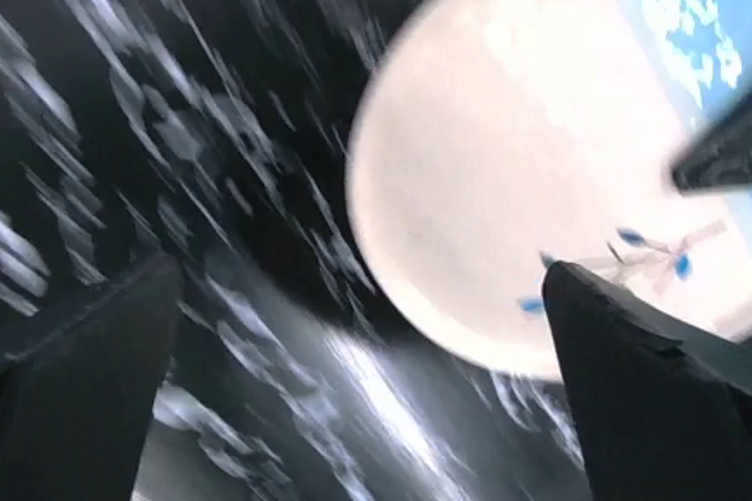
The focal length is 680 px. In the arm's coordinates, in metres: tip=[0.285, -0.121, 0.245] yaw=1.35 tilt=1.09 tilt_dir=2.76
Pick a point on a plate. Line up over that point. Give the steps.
Plate: pixel (528, 113)
Where the gripper would land: (240, 307)
Gap right in the image ≈ 0.092 m
Gap up in the image ≈ 0.074 m
Image right, in the arm's axes = (cos(yaw), sin(yaw)) = (cos(1.35), sin(1.35)) = (0.219, 0.976)
Image up, in the arm's axes = (-sin(yaw), cos(yaw)) = (-0.976, 0.219)
Move = gap right × image right + gap up × image up = 0.092 × (0.219, 0.976) + 0.074 × (-0.976, 0.219) = (-0.052, 0.106) m
Goal = tip + move = (0.285, -0.121) + (-0.052, 0.106) = (0.233, -0.015) m
Length of the move = √((-0.052)² + 0.106²) = 0.118 m
Lined up before moving (within 0.02 m)? 0.118 ≥ 0.02, so no
